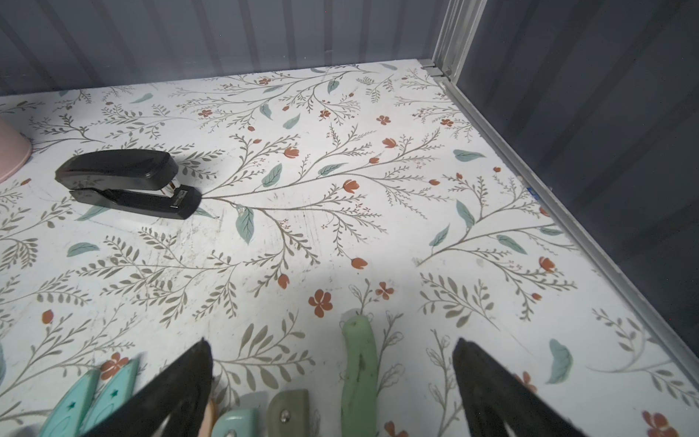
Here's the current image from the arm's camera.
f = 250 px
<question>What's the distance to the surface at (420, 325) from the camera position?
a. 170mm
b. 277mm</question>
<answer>a</answer>
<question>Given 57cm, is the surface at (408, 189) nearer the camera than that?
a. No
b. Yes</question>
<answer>b</answer>
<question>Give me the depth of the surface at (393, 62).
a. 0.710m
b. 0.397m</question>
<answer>b</answer>
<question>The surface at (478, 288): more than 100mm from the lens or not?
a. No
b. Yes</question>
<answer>b</answer>
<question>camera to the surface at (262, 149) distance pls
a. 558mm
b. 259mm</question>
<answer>b</answer>
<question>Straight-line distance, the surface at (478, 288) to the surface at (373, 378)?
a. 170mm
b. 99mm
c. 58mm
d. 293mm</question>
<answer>b</answer>
